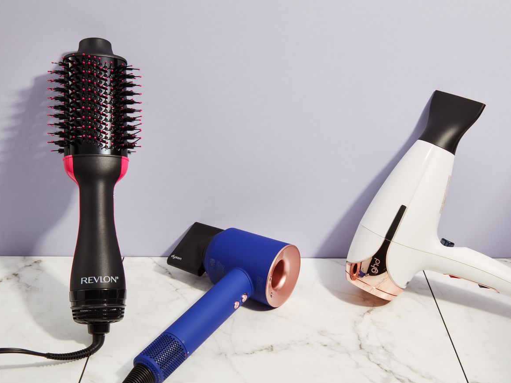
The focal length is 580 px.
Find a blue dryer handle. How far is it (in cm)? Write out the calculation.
Pixel: (195, 326)
Edge pixels: (150, 369), (248, 276)
Size in pixels = √((248 − 150)² + (369 − 276)²) = 135 px
True size ≈ 15.2 cm
Depth = focal length × true size ÷ size in pixels = 580 × 15.2 ÷ 135 = 65.3 cm
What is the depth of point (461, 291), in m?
0.837
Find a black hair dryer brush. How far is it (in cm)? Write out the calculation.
Pixel: (96, 169)
Edge pixels: (94, 38), (99, 332)
Size in pixels = √((99 − 94)² + (332 − 38)²) = 294 px
True size ≈ 32.4 cm
Depth = focal length × true size ÷ size in pixels = 580 × 32.4 ÷ 294 = 63.9 cm
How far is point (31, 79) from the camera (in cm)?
74.8
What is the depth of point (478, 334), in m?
0.743
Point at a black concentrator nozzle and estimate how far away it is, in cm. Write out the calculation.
Pixel: (449, 119)
Edge pixels: (430, 143), (467, 98)
Size in pixels = √((467 − 430)² + (143 − 98)²) = 58 px
True size ≈ 7.6 cm
Depth = focal length × true size ÷ size in pixels = 580 × 7.6 ÷ 58 = 76.0 cm
